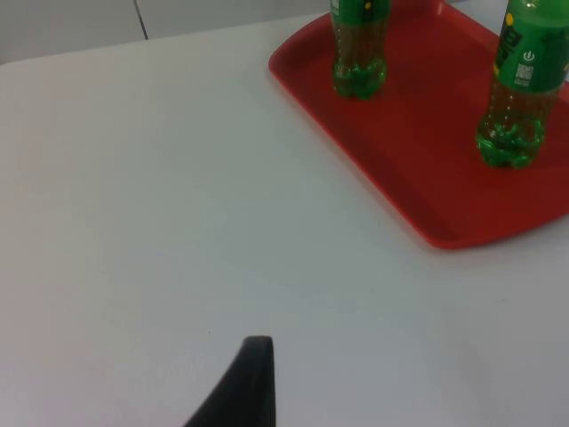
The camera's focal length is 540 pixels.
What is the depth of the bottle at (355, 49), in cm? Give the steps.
True size ≈ 5.0 cm
Edge pixels: (336, 49), (383, 49)
Size in pixels = 383 - 336 = 47 px
Distance = focal length × true size / size in pixels = 540 × 5.0 / 47 = 57.4 cm
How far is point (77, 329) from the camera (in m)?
0.45
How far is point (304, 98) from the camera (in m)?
0.61
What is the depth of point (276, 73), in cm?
63.1
